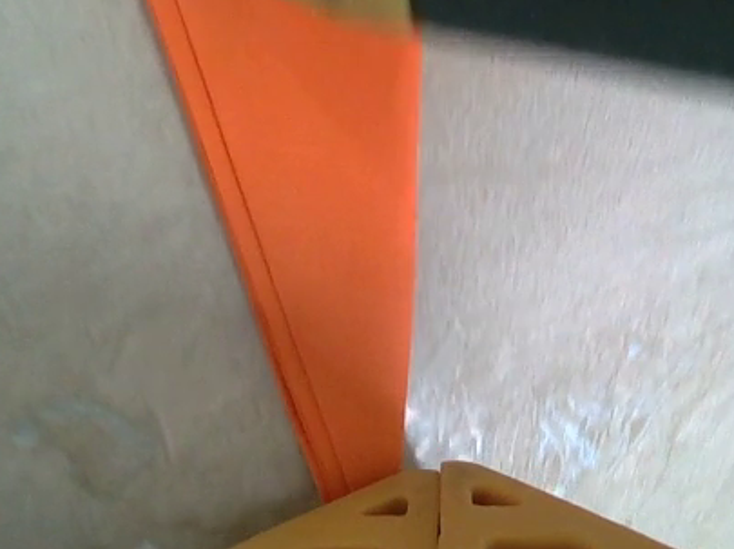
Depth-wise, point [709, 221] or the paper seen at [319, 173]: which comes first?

paper seen at [319, 173]

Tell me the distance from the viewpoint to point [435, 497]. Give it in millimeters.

82

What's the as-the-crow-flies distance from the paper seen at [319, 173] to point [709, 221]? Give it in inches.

3.2

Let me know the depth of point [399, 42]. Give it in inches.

3.2

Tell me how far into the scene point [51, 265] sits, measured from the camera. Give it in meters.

0.070

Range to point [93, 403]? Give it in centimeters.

7.4

